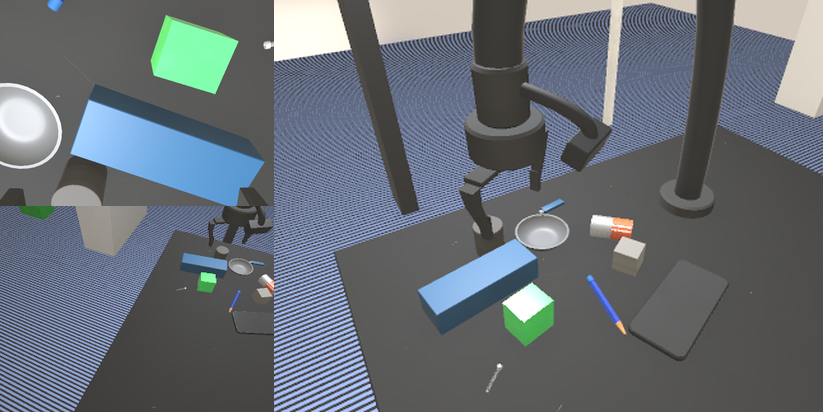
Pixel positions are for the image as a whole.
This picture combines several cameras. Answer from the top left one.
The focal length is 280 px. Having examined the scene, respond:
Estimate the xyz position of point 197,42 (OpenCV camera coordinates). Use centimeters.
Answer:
(4.0, -4.0, 18.5)

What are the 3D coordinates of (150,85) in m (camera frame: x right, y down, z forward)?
(0.012, -0.015, 0.244)

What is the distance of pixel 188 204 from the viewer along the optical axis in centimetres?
29.0

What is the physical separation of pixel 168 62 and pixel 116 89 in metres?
0.069

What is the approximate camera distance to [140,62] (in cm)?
23.6

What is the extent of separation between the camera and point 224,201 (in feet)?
0.792

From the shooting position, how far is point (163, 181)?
0.234 metres

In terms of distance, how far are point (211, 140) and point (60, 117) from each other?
0.438 feet

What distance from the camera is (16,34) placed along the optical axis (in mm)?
227

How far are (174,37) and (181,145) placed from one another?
0.085 m

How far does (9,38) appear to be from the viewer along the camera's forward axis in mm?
229

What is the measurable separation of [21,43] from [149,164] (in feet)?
0.476

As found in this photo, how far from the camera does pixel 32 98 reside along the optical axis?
242mm

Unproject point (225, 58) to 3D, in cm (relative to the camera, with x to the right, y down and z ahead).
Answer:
(5.9, -2.9, 18.9)

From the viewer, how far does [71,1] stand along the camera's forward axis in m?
0.219

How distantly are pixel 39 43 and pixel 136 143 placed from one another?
115mm

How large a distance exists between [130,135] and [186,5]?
0.110 metres

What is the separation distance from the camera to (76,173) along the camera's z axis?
239mm
